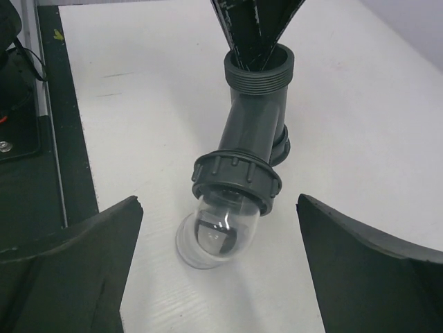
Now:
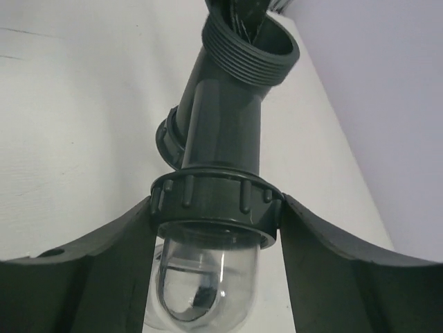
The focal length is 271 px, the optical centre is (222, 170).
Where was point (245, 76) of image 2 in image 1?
moved
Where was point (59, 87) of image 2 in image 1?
[147, 107]
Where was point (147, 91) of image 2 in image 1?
[216, 92]
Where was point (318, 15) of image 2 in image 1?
out of view
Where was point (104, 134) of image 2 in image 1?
[188, 134]
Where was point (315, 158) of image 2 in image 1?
[415, 112]
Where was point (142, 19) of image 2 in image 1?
[200, 39]
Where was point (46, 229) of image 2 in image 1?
[156, 215]
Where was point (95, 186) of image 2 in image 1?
[189, 176]
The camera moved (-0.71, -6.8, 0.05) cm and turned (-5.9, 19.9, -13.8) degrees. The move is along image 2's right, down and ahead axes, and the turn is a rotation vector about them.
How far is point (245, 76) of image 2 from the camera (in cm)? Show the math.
In image 1: it moved, so can't triangulate
Depth by eye ≈ 15.5 cm
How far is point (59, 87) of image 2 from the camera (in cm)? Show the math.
In image 1: (147, 107)
Lens distortion: small
Corrected for the turn = (147, 107) rotated by (5.9, -19.9, 13.8) degrees = (52, 30)
Parallax in y = 30 - 87 = -57 px
Pixels from centre = 30 - 170 = -140 px
Depth = (focal length × move down - pixels from centre × move ahead) / parallax = (271 × (-6.8) - (-140) × 0.05) / (-57) = (-1842.8 - (-7)) / (-57) = -1835.8 / (-57) = 32.2 cm
